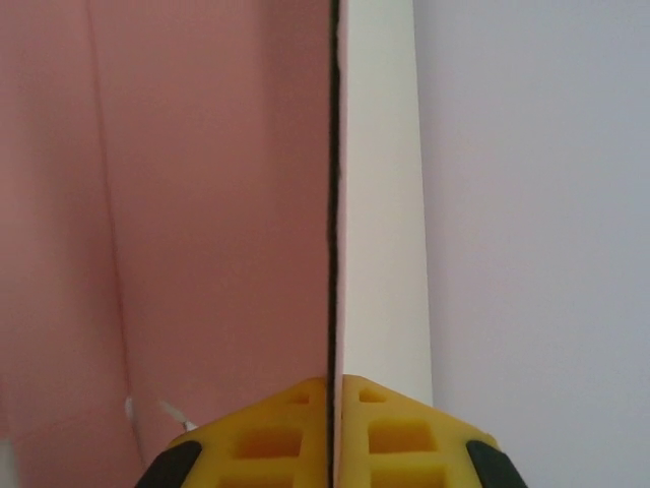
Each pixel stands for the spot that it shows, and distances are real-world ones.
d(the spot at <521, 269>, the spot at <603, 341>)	11.3 centimeters
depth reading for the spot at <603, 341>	43.1 centimeters
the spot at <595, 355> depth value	44.1 centimeters
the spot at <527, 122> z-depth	39.6 centimeters
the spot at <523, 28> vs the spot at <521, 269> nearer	The spot at <523, 28>
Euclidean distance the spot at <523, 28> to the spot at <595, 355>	35.5 centimeters
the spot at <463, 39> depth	40.1 centimeters
